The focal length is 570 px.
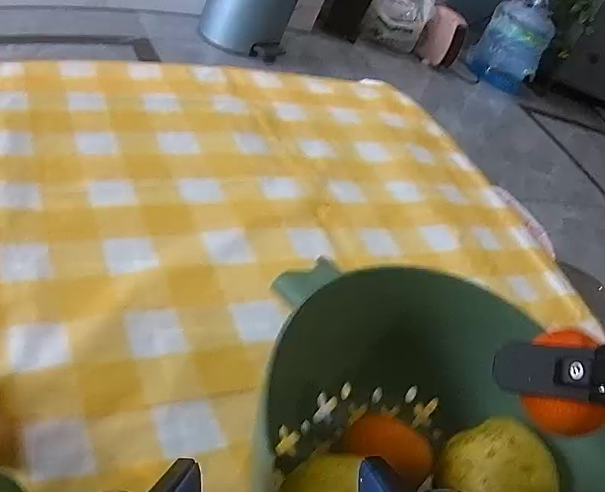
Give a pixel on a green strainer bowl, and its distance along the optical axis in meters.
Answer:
(435, 314), 0.289 meters

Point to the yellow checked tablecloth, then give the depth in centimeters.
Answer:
(52, 207), 32.7 centimeters

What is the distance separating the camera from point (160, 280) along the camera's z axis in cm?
31.6

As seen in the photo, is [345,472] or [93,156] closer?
[345,472]

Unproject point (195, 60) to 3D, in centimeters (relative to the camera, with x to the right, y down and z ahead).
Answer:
(-27.9, -50.5, 146.6)

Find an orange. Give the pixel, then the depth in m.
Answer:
[389,441], 0.245 m

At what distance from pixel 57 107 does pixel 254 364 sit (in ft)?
0.839

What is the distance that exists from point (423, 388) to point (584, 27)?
105.10 inches

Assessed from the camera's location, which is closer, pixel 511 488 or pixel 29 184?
pixel 511 488

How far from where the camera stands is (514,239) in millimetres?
516

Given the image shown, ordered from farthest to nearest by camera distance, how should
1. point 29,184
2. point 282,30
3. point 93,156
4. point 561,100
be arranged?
1. point 561,100
2. point 282,30
3. point 93,156
4. point 29,184

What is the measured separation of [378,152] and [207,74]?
175 mm

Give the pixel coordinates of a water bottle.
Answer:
[511, 38]

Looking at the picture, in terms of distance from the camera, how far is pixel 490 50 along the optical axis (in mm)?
2300

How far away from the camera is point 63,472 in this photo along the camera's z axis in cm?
21.6

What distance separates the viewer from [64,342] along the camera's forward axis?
0.264 metres

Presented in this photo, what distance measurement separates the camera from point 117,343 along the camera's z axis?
0.276 m

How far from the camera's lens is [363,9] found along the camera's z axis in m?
1.961

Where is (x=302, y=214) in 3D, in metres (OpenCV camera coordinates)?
(0.000, -0.023, 0.410)

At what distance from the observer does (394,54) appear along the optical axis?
6.898 ft

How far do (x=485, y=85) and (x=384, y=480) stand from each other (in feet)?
8.015
